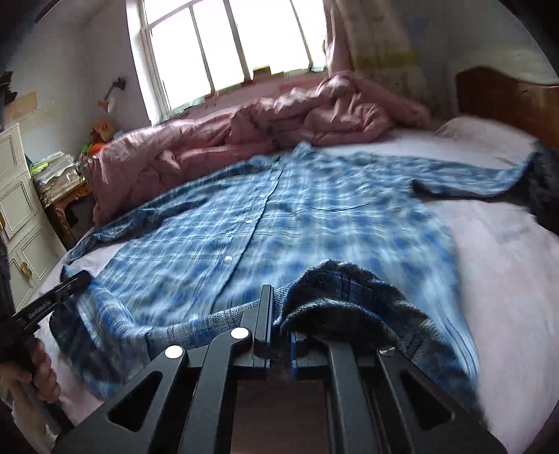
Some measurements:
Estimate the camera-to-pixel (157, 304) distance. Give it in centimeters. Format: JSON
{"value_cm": 22.8}
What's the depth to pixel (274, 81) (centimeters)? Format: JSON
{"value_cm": 107.7}
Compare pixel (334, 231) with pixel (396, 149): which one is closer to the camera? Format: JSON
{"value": "pixel (334, 231)"}
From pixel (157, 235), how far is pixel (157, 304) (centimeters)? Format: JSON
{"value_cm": 22.6}
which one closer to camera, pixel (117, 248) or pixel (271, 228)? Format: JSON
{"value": "pixel (271, 228)"}
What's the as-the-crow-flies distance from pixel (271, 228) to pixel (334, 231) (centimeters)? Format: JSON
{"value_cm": 9.5}
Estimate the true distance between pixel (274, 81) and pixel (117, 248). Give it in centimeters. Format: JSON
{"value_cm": 123.7}
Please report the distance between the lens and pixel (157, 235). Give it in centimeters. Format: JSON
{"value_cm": 40.7}
